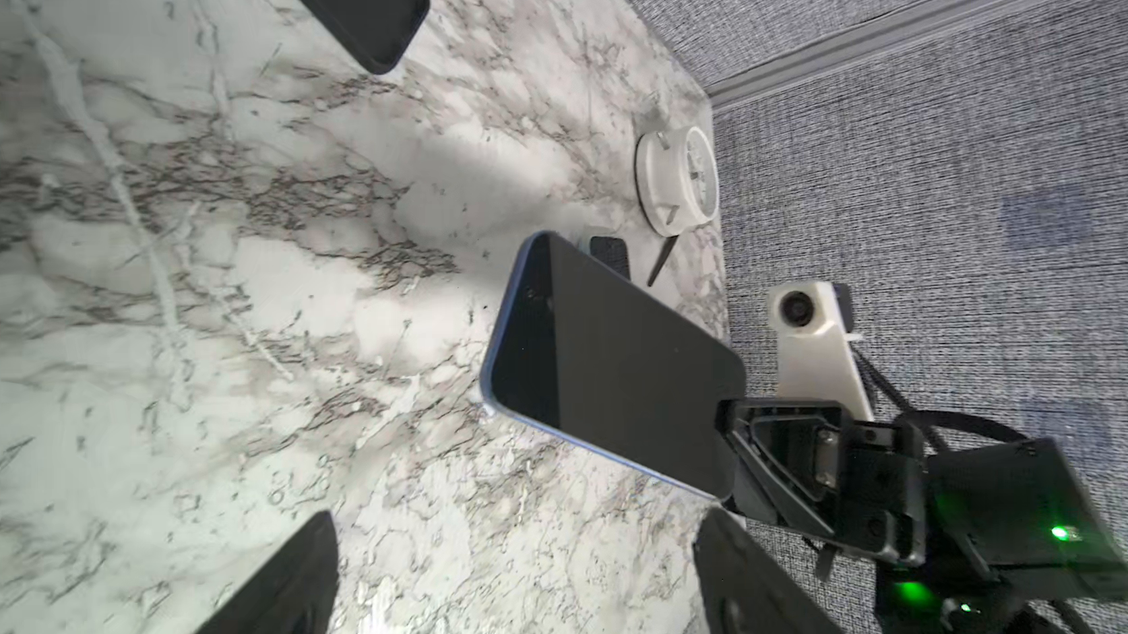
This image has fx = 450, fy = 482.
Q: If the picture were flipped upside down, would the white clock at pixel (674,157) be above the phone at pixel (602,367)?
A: no
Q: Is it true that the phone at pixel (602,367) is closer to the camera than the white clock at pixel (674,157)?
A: yes
